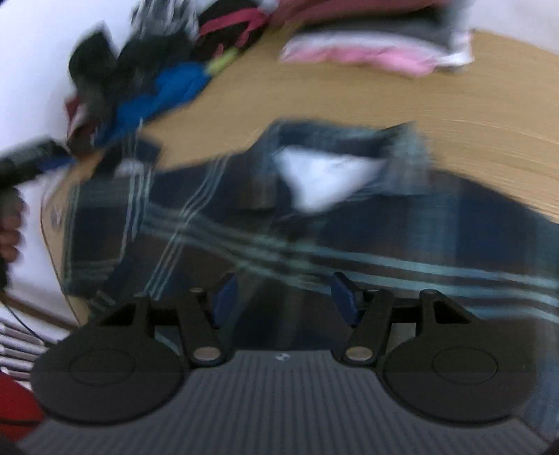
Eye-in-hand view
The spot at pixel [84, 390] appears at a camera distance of 1.5 in.
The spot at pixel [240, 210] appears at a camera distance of 9.1 in.
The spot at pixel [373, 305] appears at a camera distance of 3.4 in.
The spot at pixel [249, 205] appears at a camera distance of 8.9 in.
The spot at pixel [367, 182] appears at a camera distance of 7.7 in.
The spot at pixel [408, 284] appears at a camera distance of 6.0 in.
